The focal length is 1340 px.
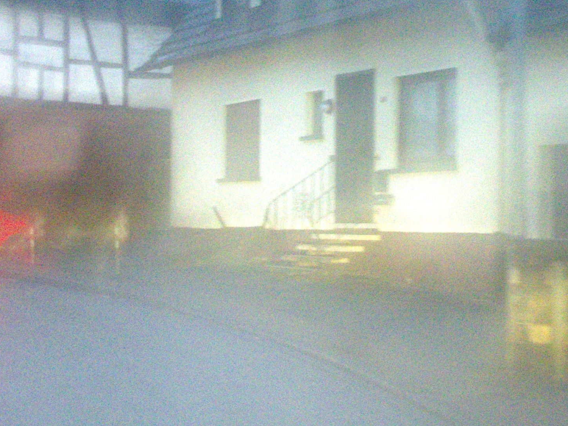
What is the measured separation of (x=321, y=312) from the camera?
15.5m

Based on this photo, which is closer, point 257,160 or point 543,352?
point 543,352

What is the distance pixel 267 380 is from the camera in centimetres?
1045

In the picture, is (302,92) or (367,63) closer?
(367,63)

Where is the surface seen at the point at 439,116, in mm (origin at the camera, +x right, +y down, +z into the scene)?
(2211, -1364, 19019)

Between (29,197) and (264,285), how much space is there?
970cm

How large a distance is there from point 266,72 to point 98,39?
17.5 feet

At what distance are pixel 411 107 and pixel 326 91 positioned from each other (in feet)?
7.93

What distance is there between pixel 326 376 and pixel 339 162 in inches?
416

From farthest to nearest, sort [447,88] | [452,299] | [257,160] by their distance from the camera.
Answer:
[257,160], [447,88], [452,299]

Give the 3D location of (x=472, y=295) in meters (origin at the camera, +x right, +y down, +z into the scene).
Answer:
(2.47, 1.07, 17.60)

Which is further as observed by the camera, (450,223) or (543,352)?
(450,223)

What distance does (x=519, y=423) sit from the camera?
826 cm

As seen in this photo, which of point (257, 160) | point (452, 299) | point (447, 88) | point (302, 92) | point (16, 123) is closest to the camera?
point (452, 299)

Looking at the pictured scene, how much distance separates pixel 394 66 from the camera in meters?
19.4

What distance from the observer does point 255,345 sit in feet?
39.6

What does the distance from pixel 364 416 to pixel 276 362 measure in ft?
7.87

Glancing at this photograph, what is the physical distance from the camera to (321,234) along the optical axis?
21269mm

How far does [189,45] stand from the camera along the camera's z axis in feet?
82.9

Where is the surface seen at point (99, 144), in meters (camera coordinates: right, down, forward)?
(-3.69, -1.36, 26.72)

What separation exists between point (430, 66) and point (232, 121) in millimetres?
6523

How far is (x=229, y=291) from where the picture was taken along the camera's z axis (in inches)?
696

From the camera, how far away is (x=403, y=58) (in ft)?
62.8
